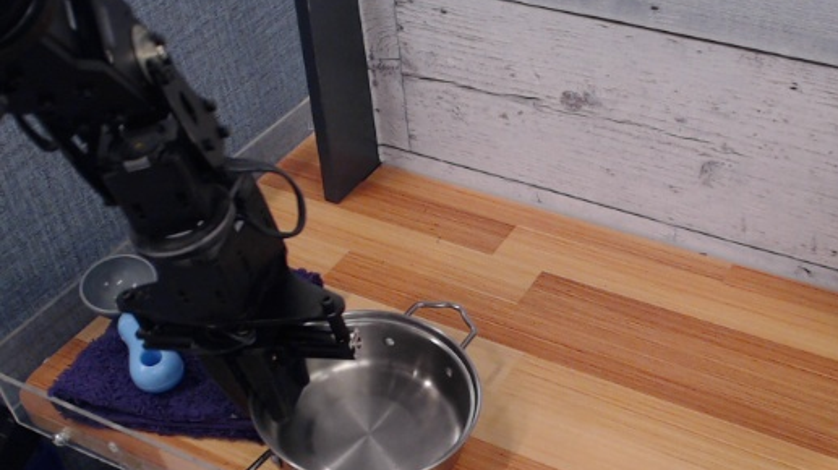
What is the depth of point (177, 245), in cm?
36.2
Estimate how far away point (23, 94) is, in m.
0.29
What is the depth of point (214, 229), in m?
0.36
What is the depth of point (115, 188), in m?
0.35
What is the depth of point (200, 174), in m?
0.36
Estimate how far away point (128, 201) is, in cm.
35.1
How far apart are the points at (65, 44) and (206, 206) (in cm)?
9.4
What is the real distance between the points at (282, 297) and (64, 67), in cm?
14.1
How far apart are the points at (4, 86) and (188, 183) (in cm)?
7.5
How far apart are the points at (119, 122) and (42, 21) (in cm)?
11.7
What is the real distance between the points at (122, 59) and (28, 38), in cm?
5.1
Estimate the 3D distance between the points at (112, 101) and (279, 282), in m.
0.11
